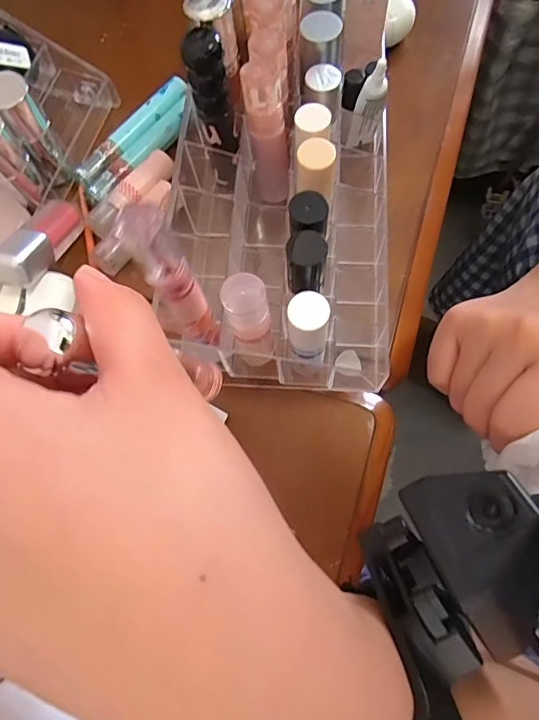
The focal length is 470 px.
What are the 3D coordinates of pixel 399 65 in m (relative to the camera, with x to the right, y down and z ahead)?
(0.102, -0.230, 0.361)

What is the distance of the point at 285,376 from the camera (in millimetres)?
273

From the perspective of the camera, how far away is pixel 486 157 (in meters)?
0.72

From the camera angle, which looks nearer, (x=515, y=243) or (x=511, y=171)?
(x=515, y=243)

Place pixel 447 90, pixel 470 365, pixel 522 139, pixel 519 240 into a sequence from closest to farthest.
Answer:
1. pixel 470 365
2. pixel 447 90
3. pixel 519 240
4. pixel 522 139

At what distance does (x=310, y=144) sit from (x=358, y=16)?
0.12 metres

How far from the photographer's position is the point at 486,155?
2.346 feet

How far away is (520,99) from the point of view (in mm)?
630

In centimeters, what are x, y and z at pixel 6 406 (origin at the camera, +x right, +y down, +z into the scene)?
(-4.9, 0.9, 8.8)

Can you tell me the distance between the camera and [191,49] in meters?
0.21

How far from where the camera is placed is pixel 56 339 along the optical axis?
5.00 inches

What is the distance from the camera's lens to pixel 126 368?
0.11 metres

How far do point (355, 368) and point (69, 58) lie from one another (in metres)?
0.28

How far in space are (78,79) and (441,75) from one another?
10.44 inches

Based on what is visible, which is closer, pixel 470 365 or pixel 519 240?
pixel 470 365

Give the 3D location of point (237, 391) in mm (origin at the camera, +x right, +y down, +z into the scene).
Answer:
(-18, 18, 270)

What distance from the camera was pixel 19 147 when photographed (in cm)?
27.9

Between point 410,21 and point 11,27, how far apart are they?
0.27m

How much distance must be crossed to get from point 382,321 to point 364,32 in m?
0.19

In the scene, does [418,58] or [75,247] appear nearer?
[75,247]

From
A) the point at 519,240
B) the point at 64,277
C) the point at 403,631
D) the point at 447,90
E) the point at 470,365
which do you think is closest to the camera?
the point at 403,631

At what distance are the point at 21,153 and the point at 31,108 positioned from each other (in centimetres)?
2.6

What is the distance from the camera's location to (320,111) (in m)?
0.24
